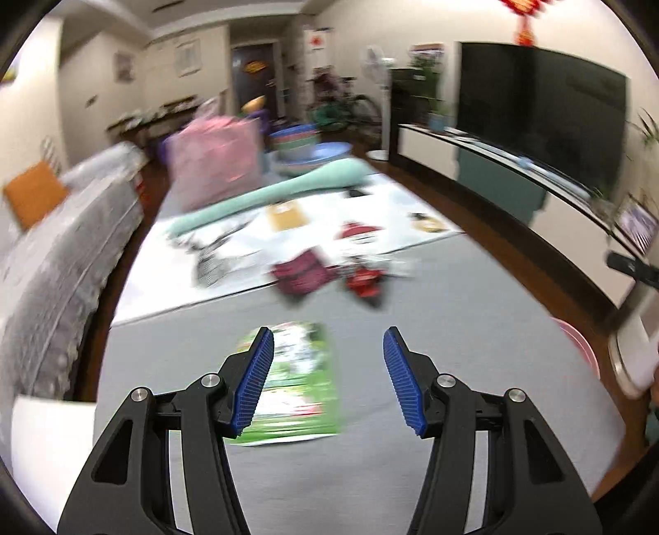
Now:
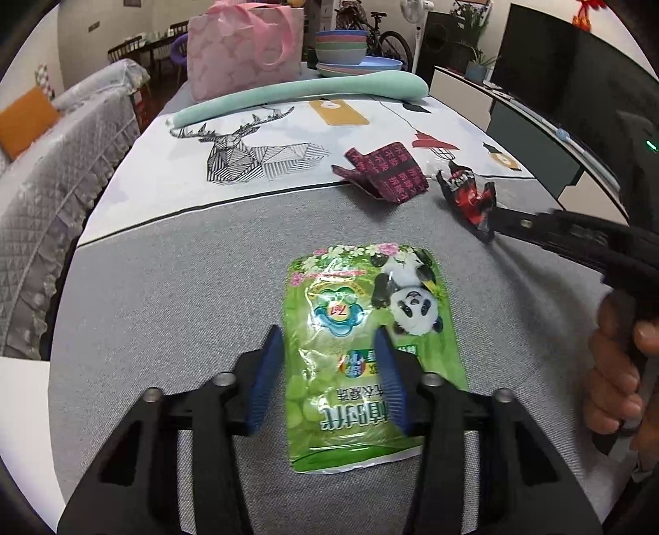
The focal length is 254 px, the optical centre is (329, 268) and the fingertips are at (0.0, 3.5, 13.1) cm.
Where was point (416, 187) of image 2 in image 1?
[320, 280]
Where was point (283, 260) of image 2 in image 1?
[236, 339]
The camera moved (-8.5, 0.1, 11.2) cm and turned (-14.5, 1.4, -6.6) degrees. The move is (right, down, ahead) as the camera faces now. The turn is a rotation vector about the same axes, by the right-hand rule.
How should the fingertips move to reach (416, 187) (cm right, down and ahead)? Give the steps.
In image 1: (320, 280)
Lens distortion: small
Without the rotation = (320, 280) rotated by (14.5, -1.4, 6.6) degrees = (316, 214)
Disparity in x = 316 - 416 = -100 px
Pixels from centre = 316 - 329 = -13 px
Depth = (focal length · move right - pixels from centre · move ahead) / disparity = (254 · (-8.5) - (-13) · 11.2) / (-100) = (-2159 - (-145.6)) / (-100) = -2013.4 / (-100) = 20.1 cm
Right of the camera ≈ 7.4 cm
Down from the camera ≈ -6.9 cm
Offset = (right, down, depth) - fingertips = (7.4, -6.9, 20.1) - (0.0, 3.5, 13.1) = (7.4, -10.4, 7.0) cm
Between the fingers? no
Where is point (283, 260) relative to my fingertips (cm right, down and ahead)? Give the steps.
In image 1: (236, 339)
Lens distortion: too large to triangulate
Depth ≈ 15.6 cm
Right of the camera = (x - centre x) · depth / focal length = (283 - 329) · 15.6 / 254 = -2.8 cm
Down from the camera = (y - centre y) · depth / focal length = (260 - 268) · 15.6 / 254 = -0.5 cm
Offset = (right, down, depth) - fingertips = (-2.8, -0.5, 15.6) - (0.0, 3.5, 13.1) = (-2.8, -4.0, 2.5) cm
Between the fingers? no
